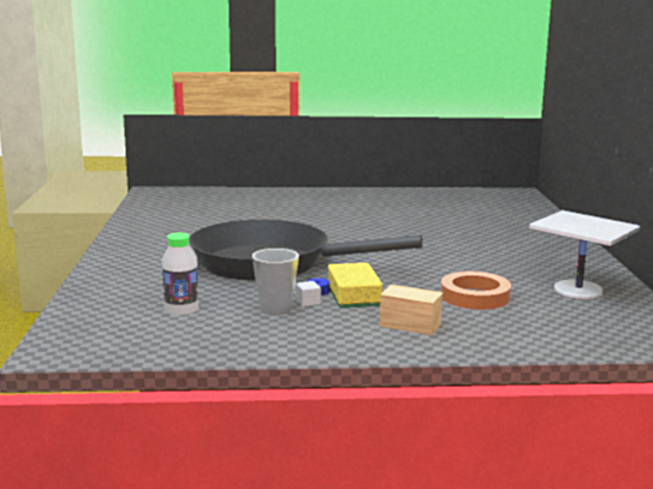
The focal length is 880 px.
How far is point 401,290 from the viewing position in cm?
126.8

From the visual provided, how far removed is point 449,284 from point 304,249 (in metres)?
0.32

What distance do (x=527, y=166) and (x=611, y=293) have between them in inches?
28.92

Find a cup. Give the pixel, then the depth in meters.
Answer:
[275,279], 1.279 meters

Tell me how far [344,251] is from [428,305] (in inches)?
11.33

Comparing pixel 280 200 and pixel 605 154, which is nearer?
pixel 605 154

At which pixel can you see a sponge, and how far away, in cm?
(355, 285), 132.6 cm

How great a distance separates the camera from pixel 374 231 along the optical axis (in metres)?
1.73

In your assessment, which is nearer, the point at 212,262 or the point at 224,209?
the point at 212,262

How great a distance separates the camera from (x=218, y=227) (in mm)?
1606

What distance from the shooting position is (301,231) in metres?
1.61

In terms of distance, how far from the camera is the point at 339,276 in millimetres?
1359

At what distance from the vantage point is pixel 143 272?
1.49m

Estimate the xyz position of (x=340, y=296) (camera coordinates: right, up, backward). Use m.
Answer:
(0.022, -0.078, -1.326)

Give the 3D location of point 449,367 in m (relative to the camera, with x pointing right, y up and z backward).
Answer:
(0.160, -0.160, -1.141)

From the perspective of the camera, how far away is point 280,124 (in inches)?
80.05

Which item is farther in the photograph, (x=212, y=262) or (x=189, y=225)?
(x=189, y=225)

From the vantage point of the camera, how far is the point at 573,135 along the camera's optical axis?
72.25 inches

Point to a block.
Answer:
(308,293)

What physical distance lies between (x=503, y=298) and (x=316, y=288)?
11.29 inches
